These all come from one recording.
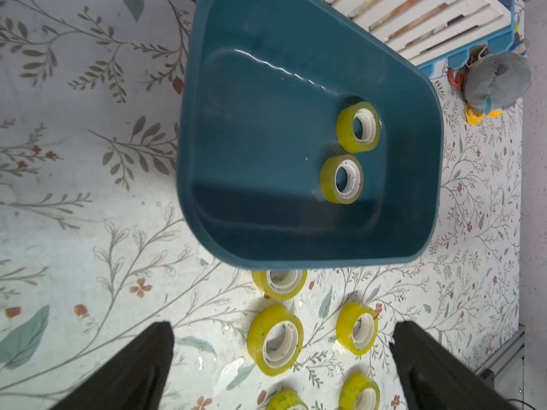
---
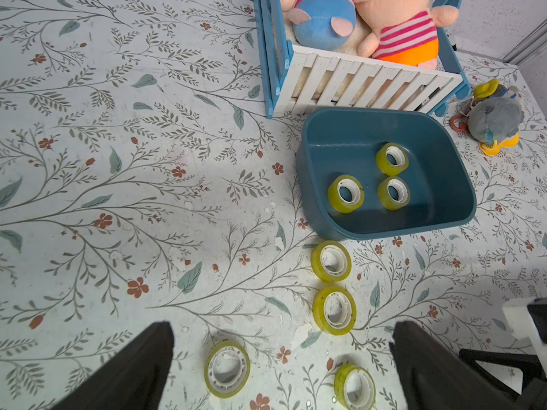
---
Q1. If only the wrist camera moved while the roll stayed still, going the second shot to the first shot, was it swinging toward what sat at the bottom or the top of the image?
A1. the top

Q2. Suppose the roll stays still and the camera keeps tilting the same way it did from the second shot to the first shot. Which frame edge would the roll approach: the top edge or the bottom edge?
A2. the bottom edge

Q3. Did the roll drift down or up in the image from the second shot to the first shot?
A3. down

